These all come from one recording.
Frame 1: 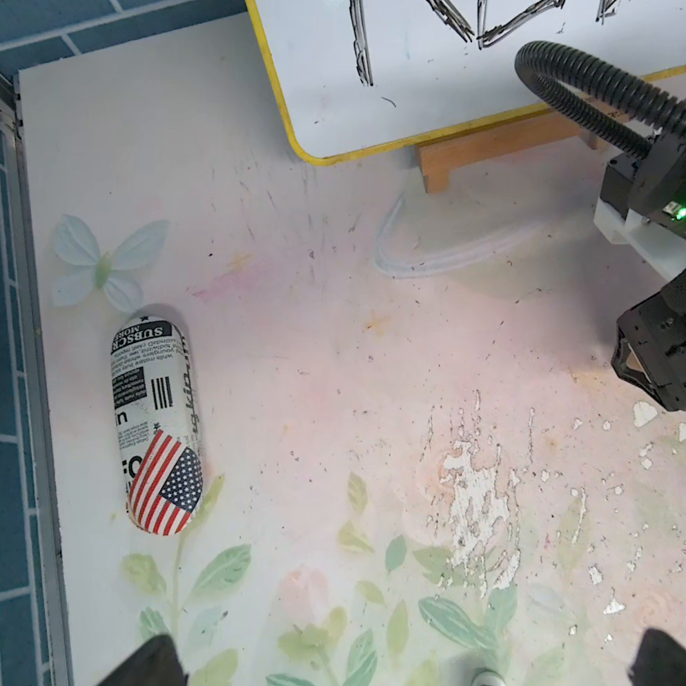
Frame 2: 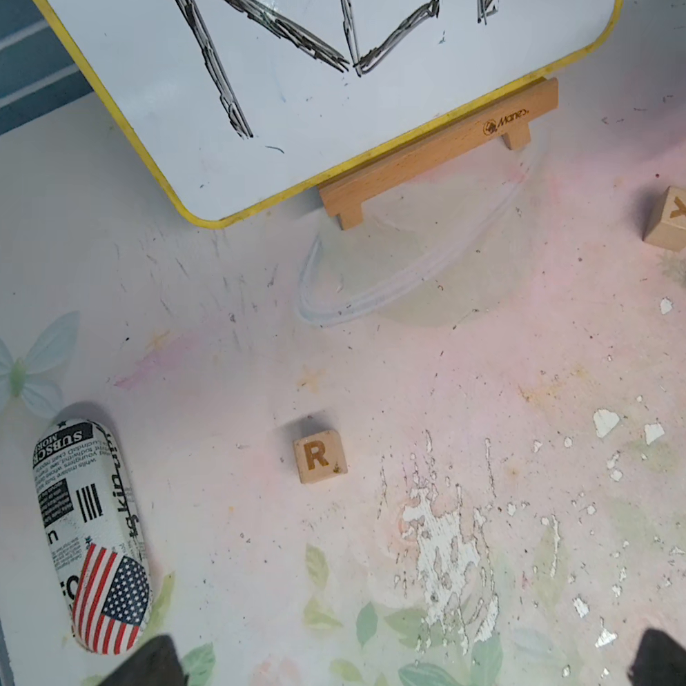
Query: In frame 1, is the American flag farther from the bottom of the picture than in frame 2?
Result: yes
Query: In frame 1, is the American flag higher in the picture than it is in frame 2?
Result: yes
